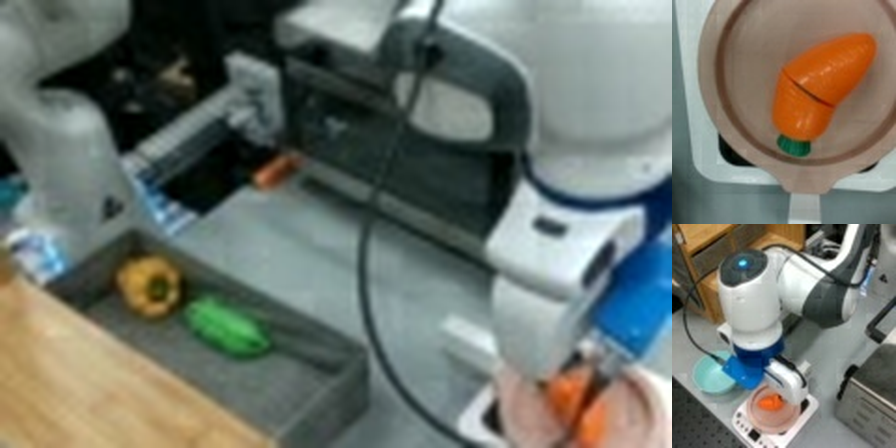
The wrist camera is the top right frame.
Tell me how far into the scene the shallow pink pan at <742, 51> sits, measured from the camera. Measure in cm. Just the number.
16.8
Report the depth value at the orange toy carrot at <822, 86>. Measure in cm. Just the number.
13.6
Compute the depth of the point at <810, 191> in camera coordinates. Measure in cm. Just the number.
18.5
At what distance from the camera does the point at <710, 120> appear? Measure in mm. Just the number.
195
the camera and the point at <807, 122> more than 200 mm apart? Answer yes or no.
no
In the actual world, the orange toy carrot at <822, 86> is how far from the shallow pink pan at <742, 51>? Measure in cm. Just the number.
6.0
